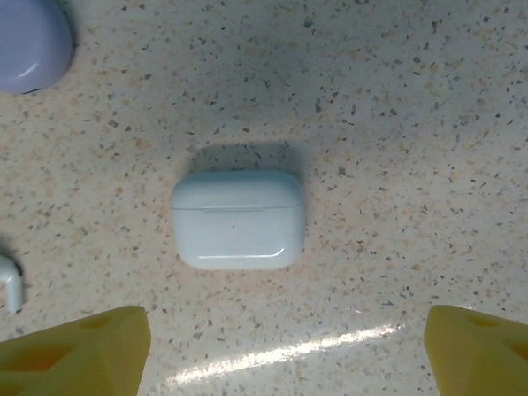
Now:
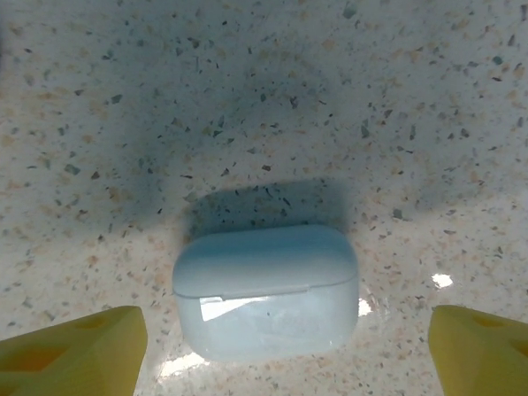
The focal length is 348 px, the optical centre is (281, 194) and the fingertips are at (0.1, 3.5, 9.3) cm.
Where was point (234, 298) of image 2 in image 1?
[210, 212]
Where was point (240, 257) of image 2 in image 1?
[216, 182]
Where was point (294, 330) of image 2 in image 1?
[252, 242]
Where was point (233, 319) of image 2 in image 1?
[208, 228]
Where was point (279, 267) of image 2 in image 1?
[243, 191]
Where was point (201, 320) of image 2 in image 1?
[185, 227]
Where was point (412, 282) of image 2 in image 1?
[354, 228]
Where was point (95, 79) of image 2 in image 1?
[136, 63]
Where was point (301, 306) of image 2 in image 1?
[257, 223]
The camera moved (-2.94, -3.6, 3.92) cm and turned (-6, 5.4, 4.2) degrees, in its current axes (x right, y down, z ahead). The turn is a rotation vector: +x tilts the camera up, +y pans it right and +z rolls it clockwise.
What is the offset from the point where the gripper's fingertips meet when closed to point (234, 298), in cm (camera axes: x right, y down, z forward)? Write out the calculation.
In image 1: (210, 212)
Lens distortion: small
Corrected for the turn = (210, 212) rotated by (6, -5.4, -4.2) degrees = (175, 182)
Parallax in y = 182 - 298 = -116 px
Pixels from centre = 182 - 194 = -12 px
Depth = (focal length · move down - pixels from centre · move ahead) / parallax = (348 · (-3.6) - (-12) · 3.92) / (-116) = (-1252.8 - (-47.04)) / (-116) = -1205.76 / (-116) = 10.4 cm
Right of the camera = (x - centre x) · depth / focal length = (234 - 281) · 10.4 / 348 = -1.4 cm
Down from the camera = (y - centre y) · depth / focal length = (298 - 194) · 10.4 / 348 = 3.1 cm
From the fingertips = (right, down, depth) - fingertips = (-1.4, 3.1, 10.4) - (0.1, 3.5, 9.3) = (-1.5, -0.4, 1.1) cm
Between the fingers? maybe
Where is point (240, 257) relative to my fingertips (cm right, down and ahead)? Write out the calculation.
In image 1: (216, 182)
Lens distortion: small
Corrected for the turn = (216, 182) rotated by (6, -5.4, -4.2) degrees = (179, 151)
Parallax in y = 151 - 257 = -106 px
Pixels from centre = 151 - 194 = -43 px
Depth = (focal length · move down - pixels from centre · move ahead) / parallax = (348 · (-3.6) - (-43) · 3.92) / (-106) = (-1252.8 - (-168.56)) / (-106) = -1084.24 / (-106) = 10.2 cm
Right of the camera = (x - centre x) · depth / focal length = (240 - 281) · 10.2 / 348 = -1.2 cm
Down from the camera = (y - centre y) · depth / focal length = (257 - 194) · 10.2 / 348 = 1.8 cm
From the fingertips = (right, down, depth) - fingertips = (-1.2, 1.8, 10.2) - (0.1, 3.5, 9.3) = (-1.3, -1.7, 0.9) cm
Between the fingers? no
